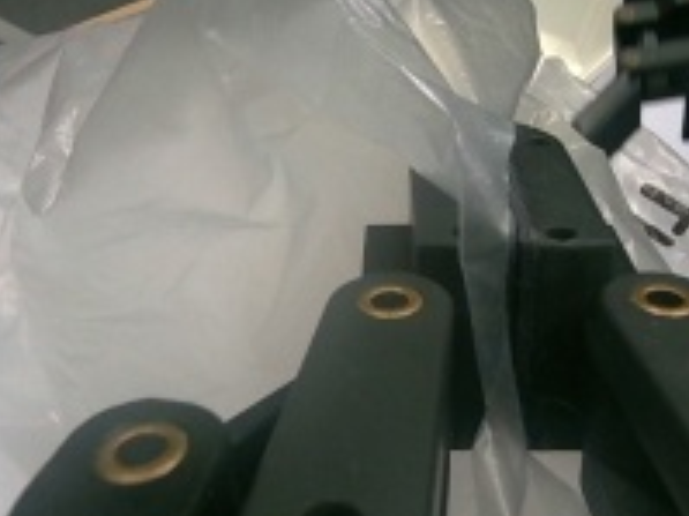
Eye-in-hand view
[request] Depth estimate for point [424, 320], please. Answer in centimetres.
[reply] 7.7
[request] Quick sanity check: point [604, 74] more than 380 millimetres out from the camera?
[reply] yes
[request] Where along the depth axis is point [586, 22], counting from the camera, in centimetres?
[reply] 58.1
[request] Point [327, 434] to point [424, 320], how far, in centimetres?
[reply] 1.8
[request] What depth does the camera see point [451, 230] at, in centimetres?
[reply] 9.2
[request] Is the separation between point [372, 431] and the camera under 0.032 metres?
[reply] no
